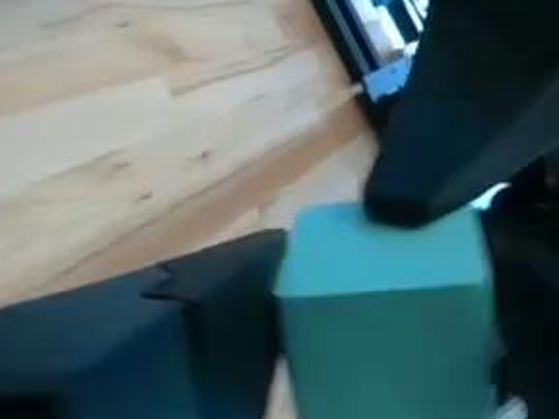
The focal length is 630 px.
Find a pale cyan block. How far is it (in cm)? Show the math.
Position in the image: (385, 291)
Edge pixels: (284, 337), (493, 327)
Size in the image = sqrt((493 - 284)^2 + (337 - 327)^2) = 209 px
Physical size ≈ 3.1 cm
Distance from the camera = focal length * physical size / size in the image = 630 * 3.1 / 209 = 9.3 cm
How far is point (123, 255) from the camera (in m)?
0.41
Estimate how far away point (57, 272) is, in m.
0.36
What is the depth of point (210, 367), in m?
0.07
